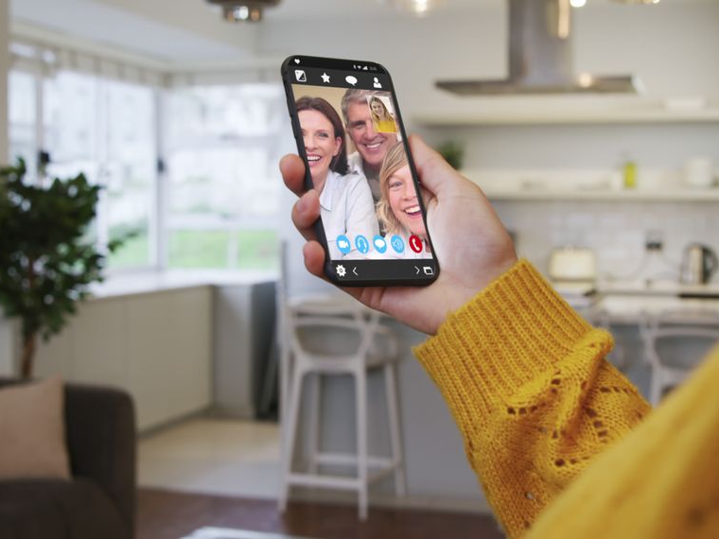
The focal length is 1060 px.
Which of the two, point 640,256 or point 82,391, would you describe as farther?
point 640,256

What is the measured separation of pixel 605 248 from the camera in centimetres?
689

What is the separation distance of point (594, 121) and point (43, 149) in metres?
3.38

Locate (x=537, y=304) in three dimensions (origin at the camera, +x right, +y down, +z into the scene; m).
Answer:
(0.14, 0.03, 0.85)

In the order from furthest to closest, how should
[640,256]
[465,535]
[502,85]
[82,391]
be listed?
[640,256]
[502,85]
[465,535]
[82,391]

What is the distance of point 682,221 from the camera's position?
6760 millimetres

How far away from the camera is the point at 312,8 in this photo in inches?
271

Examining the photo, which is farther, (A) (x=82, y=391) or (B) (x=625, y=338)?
(B) (x=625, y=338)

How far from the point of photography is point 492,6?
22.4 feet

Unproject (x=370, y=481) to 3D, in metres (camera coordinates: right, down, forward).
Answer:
(0.05, 0.92, 4.58)

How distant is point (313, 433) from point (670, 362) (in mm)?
1616

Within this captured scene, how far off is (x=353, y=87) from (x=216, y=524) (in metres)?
3.47

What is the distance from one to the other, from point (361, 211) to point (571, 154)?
238 inches

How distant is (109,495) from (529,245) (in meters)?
4.12

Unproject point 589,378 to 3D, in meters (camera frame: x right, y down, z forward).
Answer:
(0.17, 0.08, 0.79)

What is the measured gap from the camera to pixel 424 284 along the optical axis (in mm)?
990

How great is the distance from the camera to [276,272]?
7.48 m

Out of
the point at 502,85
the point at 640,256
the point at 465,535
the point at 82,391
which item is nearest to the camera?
the point at 82,391

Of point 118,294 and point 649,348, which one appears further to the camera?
point 118,294

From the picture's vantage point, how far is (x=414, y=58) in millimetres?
7122

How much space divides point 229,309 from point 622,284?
98.0 inches

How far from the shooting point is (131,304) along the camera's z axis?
19.4 feet

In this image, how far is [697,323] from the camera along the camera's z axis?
4.41 meters
